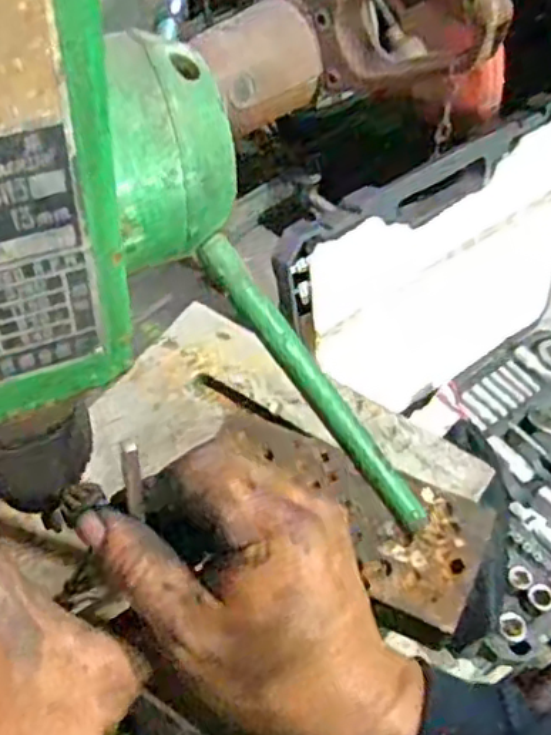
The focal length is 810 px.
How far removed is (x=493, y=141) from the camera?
860 millimetres

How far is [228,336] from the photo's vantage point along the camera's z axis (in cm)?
57.1

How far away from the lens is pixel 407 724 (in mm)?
292

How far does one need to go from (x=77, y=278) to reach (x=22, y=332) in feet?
0.077

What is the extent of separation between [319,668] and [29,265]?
0.167 m

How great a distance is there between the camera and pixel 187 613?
11.06 inches

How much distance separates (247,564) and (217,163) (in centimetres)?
13.4

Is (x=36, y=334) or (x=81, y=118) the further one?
(x=36, y=334)

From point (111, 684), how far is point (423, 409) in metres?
0.684

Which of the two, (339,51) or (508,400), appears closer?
(339,51)

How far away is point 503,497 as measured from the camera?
2.922ft

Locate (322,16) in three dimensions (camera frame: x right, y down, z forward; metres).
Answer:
(0.043, -0.343, 0.888)

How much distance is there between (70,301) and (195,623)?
12.4 cm

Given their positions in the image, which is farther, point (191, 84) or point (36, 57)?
point (191, 84)

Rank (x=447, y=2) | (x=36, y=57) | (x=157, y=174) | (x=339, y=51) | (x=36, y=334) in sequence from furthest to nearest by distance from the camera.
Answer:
(x=339, y=51), (x=447, y=2), (x=157, y=174), (x=36, y=334), (x=36, y=57)

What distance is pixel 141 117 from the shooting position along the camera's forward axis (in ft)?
0.857

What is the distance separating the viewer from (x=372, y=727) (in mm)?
282

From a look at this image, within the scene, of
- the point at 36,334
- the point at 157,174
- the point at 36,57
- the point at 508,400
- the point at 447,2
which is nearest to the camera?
the point at 36,57

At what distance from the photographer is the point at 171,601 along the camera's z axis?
0.283 m

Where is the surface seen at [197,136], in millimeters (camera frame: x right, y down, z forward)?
(-26, -71, 272)

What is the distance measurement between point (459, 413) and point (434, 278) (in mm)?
150

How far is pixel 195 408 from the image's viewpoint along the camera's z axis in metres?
0.544

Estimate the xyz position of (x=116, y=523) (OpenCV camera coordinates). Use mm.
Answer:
(-60, 59, 293)
